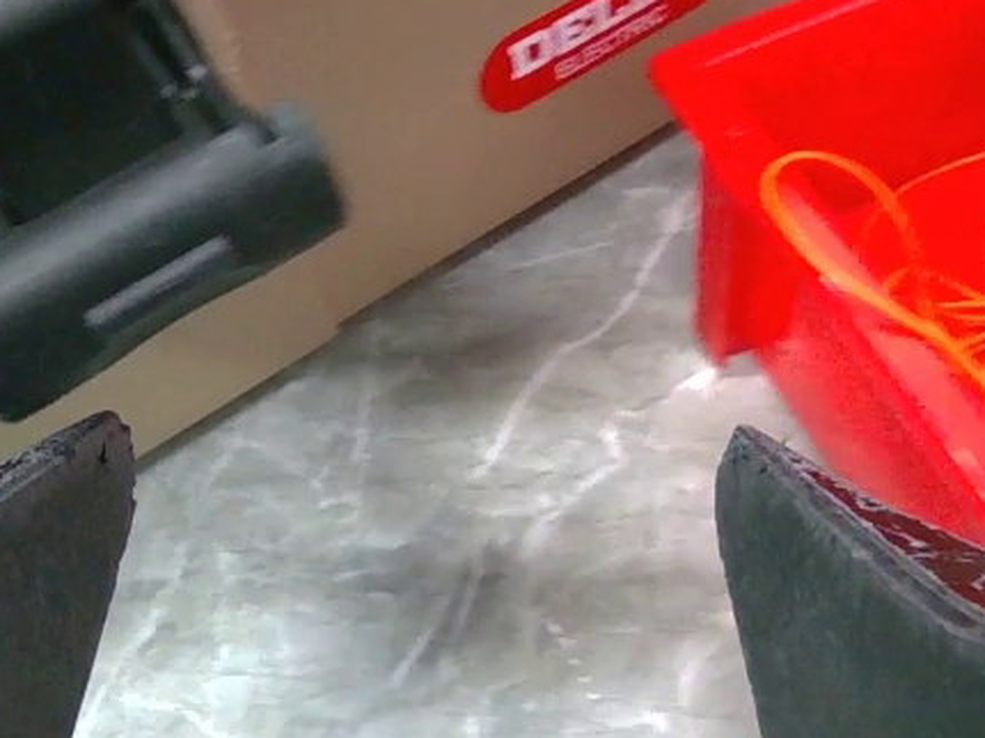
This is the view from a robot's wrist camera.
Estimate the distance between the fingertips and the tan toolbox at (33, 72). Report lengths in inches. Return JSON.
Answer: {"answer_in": 3.1}
